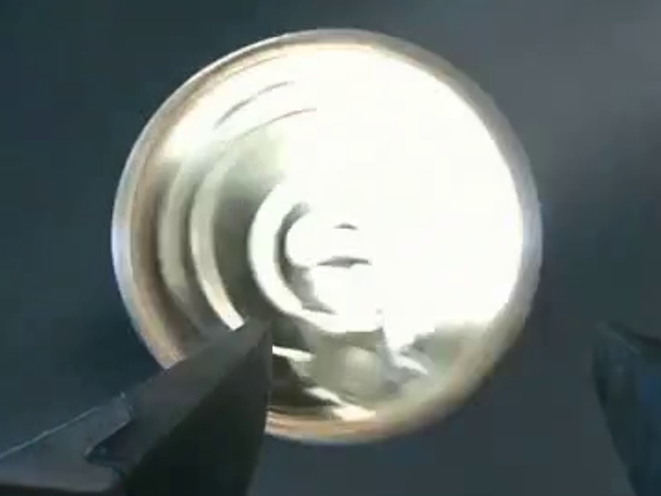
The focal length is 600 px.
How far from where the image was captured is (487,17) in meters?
0.18

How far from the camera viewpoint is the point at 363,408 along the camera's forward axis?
0.394ft

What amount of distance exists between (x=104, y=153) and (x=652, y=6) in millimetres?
174

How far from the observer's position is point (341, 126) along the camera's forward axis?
0.13 meters

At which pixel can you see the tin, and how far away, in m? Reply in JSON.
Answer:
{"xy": [323, 236], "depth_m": 0.125}

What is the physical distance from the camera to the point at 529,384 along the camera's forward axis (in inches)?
7.06

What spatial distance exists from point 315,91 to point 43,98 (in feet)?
0.27

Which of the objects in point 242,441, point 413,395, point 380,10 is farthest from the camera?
point 380,10

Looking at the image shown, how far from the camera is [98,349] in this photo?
6.54 inches

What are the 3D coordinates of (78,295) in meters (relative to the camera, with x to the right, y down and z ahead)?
(-0.067, 0.013, 0.166)

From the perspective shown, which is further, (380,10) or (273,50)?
(380,10)

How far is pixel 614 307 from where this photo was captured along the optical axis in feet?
0.60

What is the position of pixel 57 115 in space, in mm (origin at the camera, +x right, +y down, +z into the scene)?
(-73, -36, 165)

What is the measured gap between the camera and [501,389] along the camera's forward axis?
178 millimetres

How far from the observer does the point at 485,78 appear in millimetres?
177

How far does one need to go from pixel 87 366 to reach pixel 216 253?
0.07 meters

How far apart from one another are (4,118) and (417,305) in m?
0.12

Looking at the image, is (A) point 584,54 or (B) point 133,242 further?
(A) point 584,54
